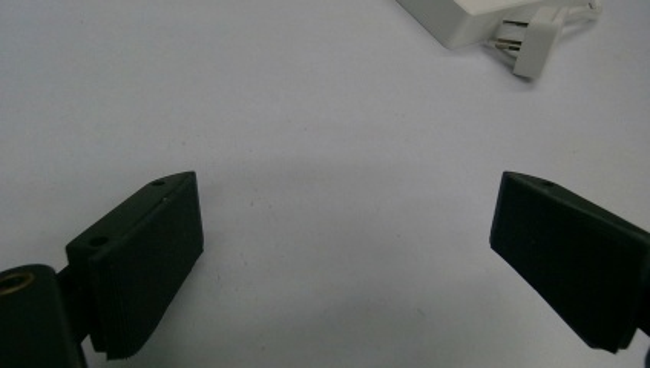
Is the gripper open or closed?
The gripper is open.

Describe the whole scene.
A plain, light grey or white surface fills most of the view, with a dark gripper finger on each side. Near the top right there is a white plug with metal prongs, next to a white box-like object that is partly cut off by the edge of the photo. The space between the fingers is empty.

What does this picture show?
It shows two dark gripper fingers over a plain, pale surface, with a white plug and part of a white box-like object near the top right.

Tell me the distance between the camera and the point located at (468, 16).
approximately 7 inches

